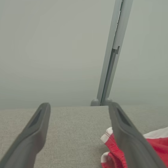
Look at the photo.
Less than 300 mm from the camera: is that where pixel (x=15, y=71) is? Write 1 for yes and 0 for no. 0
Estimate the real-world distance between the upright metal post at (x=113, y=42) and pixel (x=65, y=162). No need to be exact. 557 mm
What's the camera depth reading for the upright metal post at (x=113, y=42)? No need to be exact. 661 mm
So how far away from us is pixel (x=59, y=67) in this picture? No need to be exact. 624 mm
How far into the scene is pixel (x=83, y=148), counting from the camera? No need to be exact. 258 mm
Looking at this photo, what's the depth of pixel (x=44, y=86)? No need to be exact. 636 mm
Nearer to camera: pixel (x=65, y=160), or pixel (x=158, y=131)? Pixel (x=65, y=160)
Pixel (x=59, y=67) from pixel (x=83, y=148), distance? No need to be exact. 422 mm
